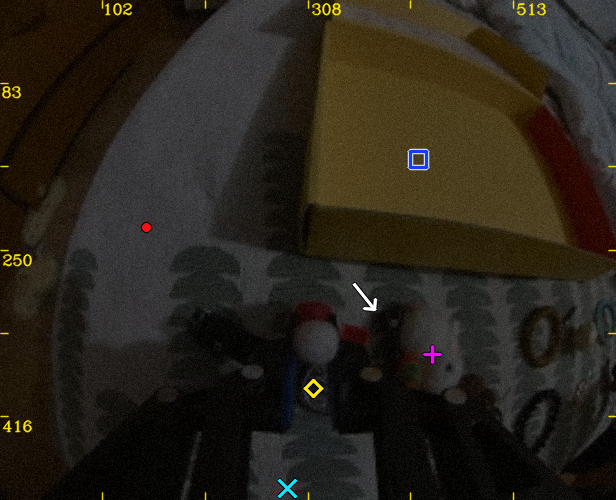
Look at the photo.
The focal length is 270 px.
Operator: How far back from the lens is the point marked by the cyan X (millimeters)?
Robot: 116 millimeters.
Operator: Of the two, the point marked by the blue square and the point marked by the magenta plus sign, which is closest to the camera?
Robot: The point marked by the magenta plus sign.
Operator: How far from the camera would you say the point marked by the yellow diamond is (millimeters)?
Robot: 146 millimeters.
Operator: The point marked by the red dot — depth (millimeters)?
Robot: 169 millimeters.
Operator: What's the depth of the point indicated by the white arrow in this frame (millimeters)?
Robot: 170 millimeters.
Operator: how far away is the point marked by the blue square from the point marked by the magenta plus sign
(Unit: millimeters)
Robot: 158 millimeters.
